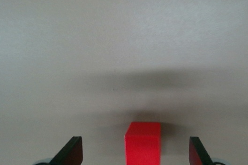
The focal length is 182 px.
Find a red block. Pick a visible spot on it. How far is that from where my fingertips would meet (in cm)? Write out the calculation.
Where the fingertips would meet: pixel (136, 141), depth ~ 16.4 cm
Red block: pixel (142, 151), depth ~ 24.4 cm
Forward = object depth - fingertip depth = 24.4 - 16.4 = 8.0 cm
Right of the fingertips ~ 0.4 cm
Down from the fingertips ~ 4.5 cm
Distance = sqrt(forward**2 + right**2 + down**2) = sqrt(8.0**2 + 0.4**2 + 4.5**2) = 9.2 cm
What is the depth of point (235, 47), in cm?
26.5
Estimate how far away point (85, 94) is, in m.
0.297
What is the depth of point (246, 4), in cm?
25.6
